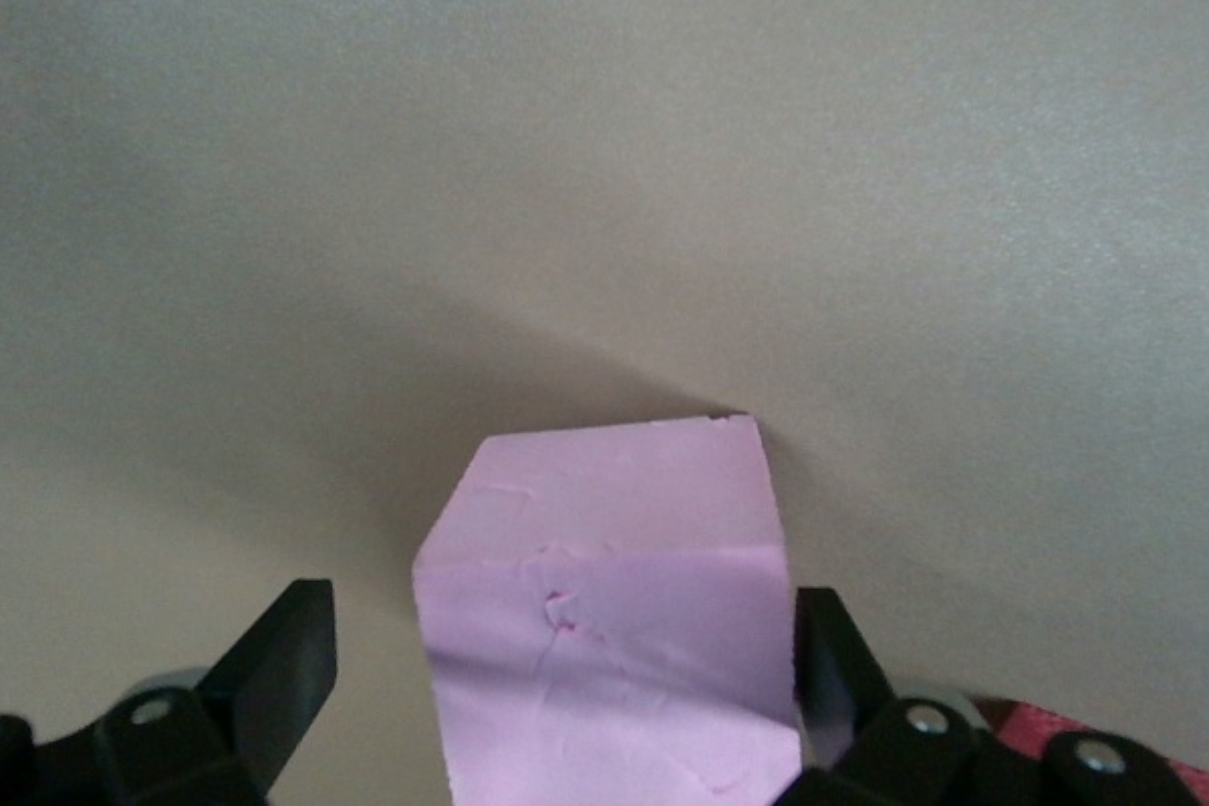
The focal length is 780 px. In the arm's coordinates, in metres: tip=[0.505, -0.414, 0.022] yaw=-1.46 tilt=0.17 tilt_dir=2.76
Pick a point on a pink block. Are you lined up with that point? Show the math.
Pink block: pixel (605, 615)
Spot straight below the gripper: (565, 626)
Offset right in the image ≈ 0.012 m
Offset up in the image ≈ 0.024 m
Image right, in the arm's axes = (cos(yaw), sin(yaw)) = (cos(-1.46), sin(-1.46)) = (0.111, -0.994)
Image up, in the arm's axes = (-sin(yaw), cos(yaw)) = (0.994, 0.111)
Move = offset right × image right + offset up × image up = 0.012 × (0.111, -0.994) + 0.024 × (0.994, 0.111) = (0.025, -0.009) m
New position = tip + move = (0.505, -0.414) + (0.025, -0.009) = (0.530, -0.423) m
Distance to move = √(0.025² + (-0.009)²) = 0.027 m
Lined up (within 0.02 m)? 0.027 ≥ 0.02, so no
